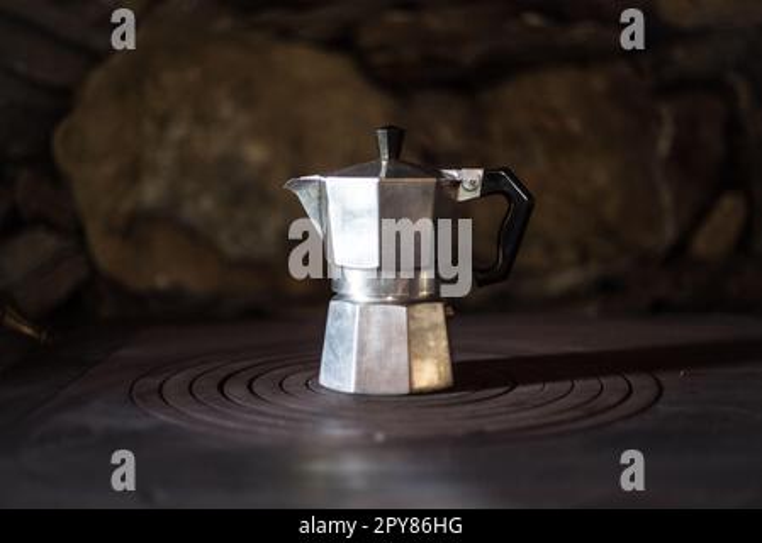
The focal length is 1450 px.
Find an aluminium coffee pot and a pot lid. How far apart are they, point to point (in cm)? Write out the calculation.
Aluminium coffee pot: at (381, 299), depth: about 82.0 cm
Pot lid: at (387, 160), depth: about 81.9 cm
Offset across the image: about 7.9 cm
Depth offset = 82.0 - 81.9 = 0.1 cm
Straight-line distance = sqrt(offset across the image^2 + depth offset^2) = sqrt(7.9^2 + 0.1^2) = 7.9 cm
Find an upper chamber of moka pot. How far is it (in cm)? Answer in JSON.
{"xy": [369, 218], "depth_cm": 80.9}
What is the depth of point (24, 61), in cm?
110.8
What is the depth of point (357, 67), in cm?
118.7
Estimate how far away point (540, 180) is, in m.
1.210
